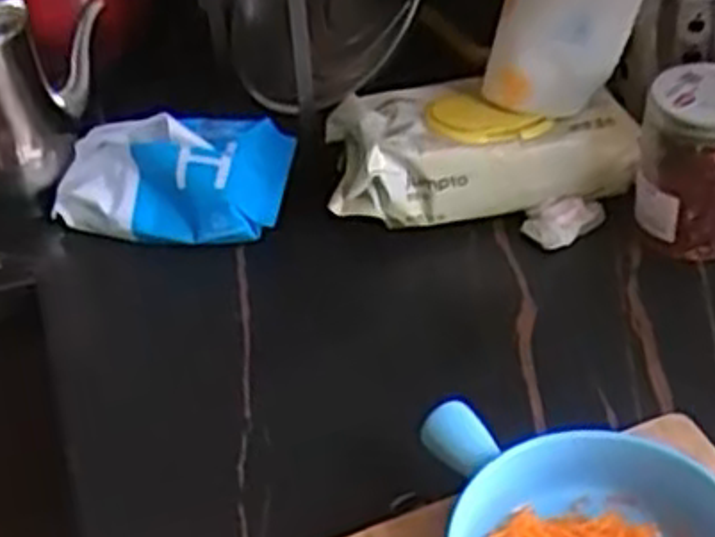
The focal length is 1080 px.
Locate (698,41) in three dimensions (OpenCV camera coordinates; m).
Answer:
(0.250, -0.166, 0.775)

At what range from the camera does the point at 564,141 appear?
31.12 inches

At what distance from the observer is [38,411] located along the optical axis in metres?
0.905

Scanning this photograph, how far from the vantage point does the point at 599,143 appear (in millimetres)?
788

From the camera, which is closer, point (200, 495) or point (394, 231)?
point (394, 231)

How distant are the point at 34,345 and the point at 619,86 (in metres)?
0.497

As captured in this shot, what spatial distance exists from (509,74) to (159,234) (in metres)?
0.289

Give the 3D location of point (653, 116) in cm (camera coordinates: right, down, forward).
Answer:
(20.8, -10.7, 74.7)

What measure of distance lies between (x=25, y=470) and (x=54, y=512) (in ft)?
0.193

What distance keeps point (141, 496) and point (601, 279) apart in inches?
18.41

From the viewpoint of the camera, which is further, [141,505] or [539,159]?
[141,505]

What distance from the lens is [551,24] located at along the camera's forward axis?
756 millimetres

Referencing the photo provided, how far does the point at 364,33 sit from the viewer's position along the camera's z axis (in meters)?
0.865

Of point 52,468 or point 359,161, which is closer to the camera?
point 359,161

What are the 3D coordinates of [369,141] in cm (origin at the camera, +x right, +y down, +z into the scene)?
(0.9, -9.2, 79.0)

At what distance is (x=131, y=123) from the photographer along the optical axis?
0.827 meters

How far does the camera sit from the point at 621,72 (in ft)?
2.689

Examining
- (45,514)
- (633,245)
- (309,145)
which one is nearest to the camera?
(633,245)

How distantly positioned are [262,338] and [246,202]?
107mm

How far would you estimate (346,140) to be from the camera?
82.3cm

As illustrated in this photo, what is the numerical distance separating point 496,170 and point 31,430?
1.455 feet

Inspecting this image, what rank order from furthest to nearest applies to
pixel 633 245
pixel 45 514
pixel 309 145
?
pixel 45 514 > pixel 309 145 > pixel 633 245

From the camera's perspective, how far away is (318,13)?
2.775 feet
